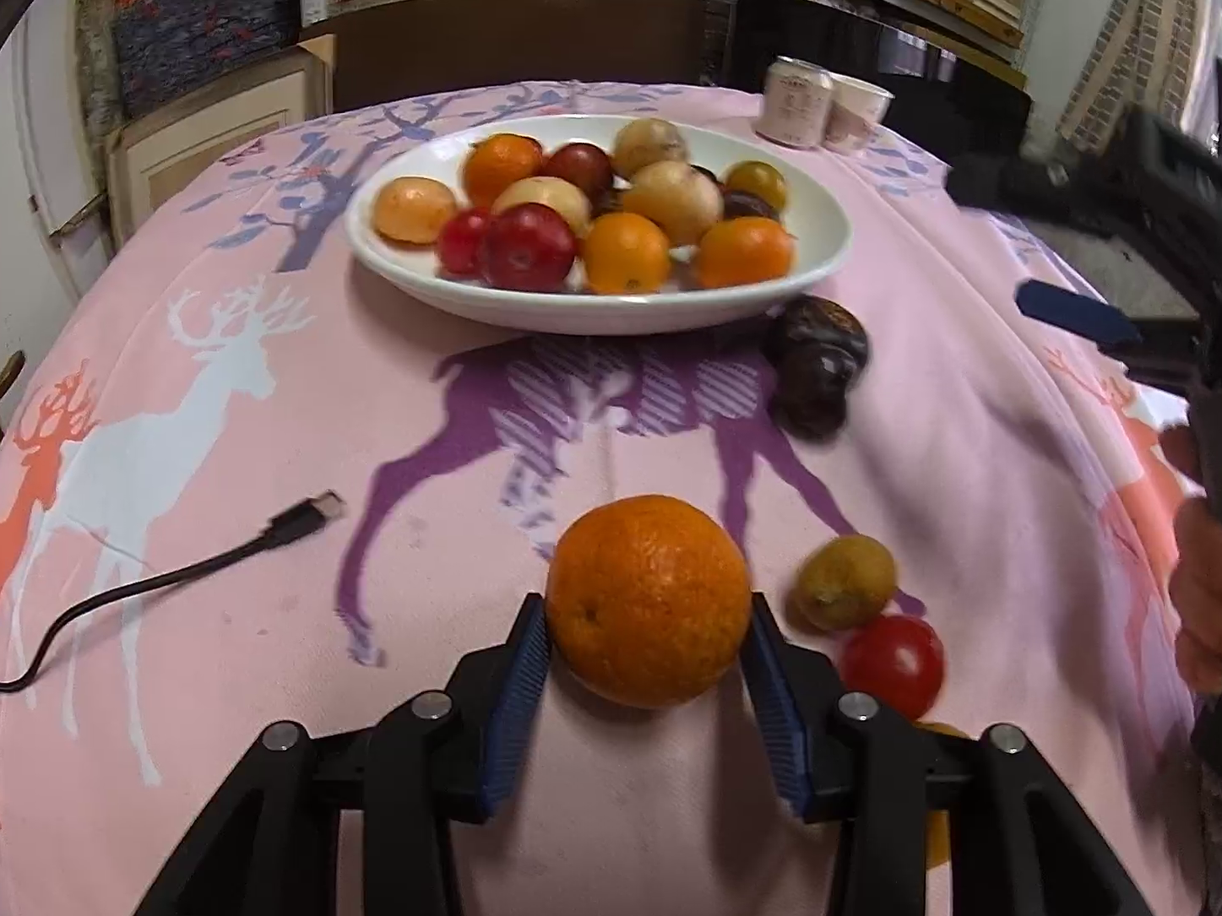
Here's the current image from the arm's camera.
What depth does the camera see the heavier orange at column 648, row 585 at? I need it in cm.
Depth: 9.4cm.
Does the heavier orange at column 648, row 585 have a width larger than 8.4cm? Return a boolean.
False
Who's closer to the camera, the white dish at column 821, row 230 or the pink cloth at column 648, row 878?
The pink cloth is closer.
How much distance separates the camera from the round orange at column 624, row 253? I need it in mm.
I'd estimate 178mm.
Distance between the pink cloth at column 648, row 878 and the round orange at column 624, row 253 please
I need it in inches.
7.6in
